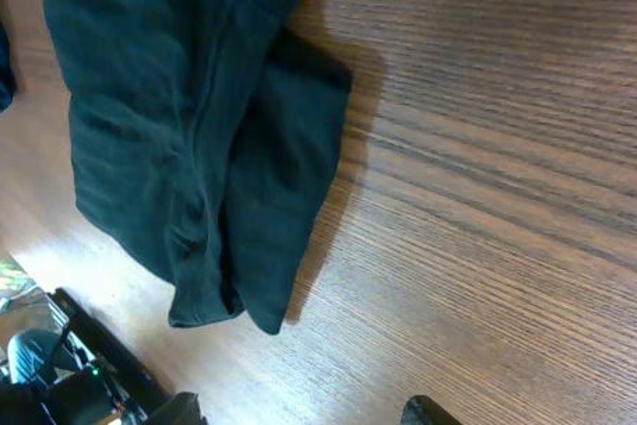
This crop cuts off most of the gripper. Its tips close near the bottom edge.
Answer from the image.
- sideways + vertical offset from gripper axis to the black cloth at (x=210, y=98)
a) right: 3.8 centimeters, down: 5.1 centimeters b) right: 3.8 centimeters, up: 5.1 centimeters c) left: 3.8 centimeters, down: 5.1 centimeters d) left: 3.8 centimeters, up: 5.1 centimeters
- d)
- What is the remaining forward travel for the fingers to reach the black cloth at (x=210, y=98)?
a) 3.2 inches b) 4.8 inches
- b)
